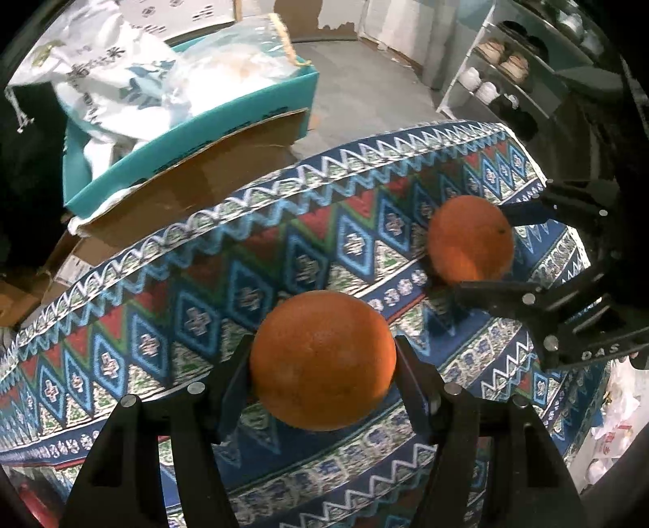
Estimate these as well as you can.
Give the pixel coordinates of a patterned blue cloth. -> (203, 260)
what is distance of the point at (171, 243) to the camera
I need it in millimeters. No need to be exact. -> 122
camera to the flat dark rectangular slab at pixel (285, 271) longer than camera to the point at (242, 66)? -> not found
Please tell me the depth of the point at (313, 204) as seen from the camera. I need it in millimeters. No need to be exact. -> 147
